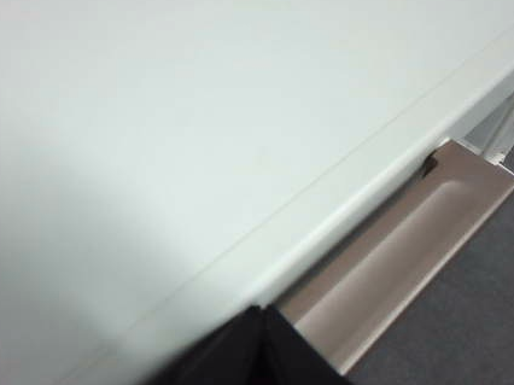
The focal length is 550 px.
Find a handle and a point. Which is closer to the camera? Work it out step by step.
Handle: at (396, 261), depth ≈ 15.5 cm
Point: at (262, 311), depth ≈ 12.6 cm
Depths: 12.6 < 15.5
Closer: point
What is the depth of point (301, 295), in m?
0.15
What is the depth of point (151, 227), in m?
0.14
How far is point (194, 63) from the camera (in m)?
0.17
